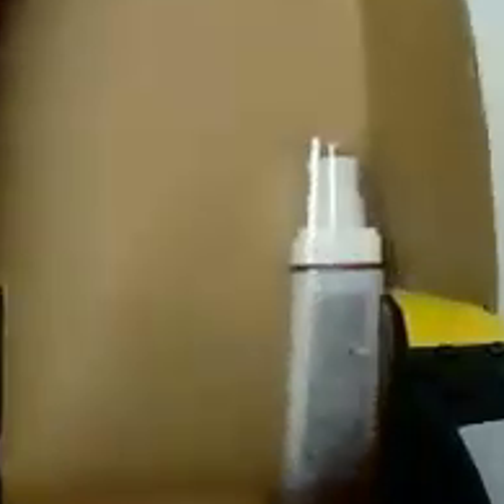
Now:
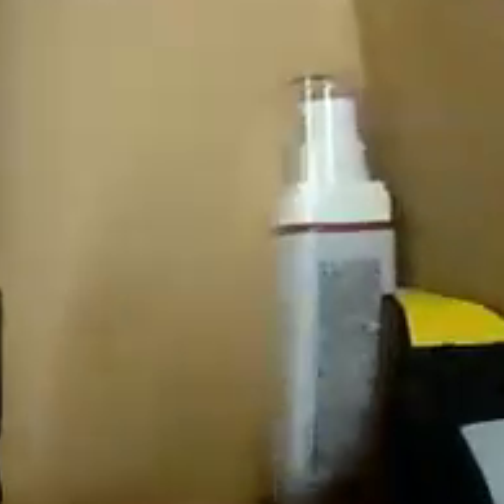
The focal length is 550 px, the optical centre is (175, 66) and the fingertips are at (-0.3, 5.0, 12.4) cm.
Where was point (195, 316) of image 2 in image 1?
[214, 330]
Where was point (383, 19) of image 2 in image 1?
[391, 80]
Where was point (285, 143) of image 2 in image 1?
[297, 190]
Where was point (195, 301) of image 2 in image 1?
[215, 316]
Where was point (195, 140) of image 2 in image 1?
[222, 177]
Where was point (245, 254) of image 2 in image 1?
[262, 279]
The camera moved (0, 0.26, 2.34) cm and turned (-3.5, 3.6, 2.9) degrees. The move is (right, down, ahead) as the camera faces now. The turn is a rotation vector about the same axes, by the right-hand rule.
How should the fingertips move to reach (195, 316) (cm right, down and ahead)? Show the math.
Match in image 1: (214, 330)
Lens distortion: too large to triangulate
Depth: about 14.4 cm
Right of the camera: about 0.6 cm
Down from the camera: about 7.1 cm
Offset = (right, down, depth) - fingertips = (0.6, 7.1, 14.4) - (-0.3, 5.0, 12.4) = (0.9, 2.1, 2.0) cm
Would closing now pinch that exact spot? no
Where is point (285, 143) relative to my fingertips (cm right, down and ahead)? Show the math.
Match in image 1: (297, 190)
Lens distortion: too large to triangulate
Depth: about 15.9 cm
Right of the camera = (x - centre x) * depth / focal length = (285 - 175) * 15.9 / 550 = 3.2 cm
Down from the camera = (y - centre y) * depth / focal length = (143 - 66) * 15.9 / 550 = 2.2 cm
Offset = (right, down, depth) - fingertips = (3.2, 2.2, 15.9) - (-0.3, 5.0, 12.4) = (3.5, -2.8, 3.5) cm
Would closing now pinch that exact spot? no
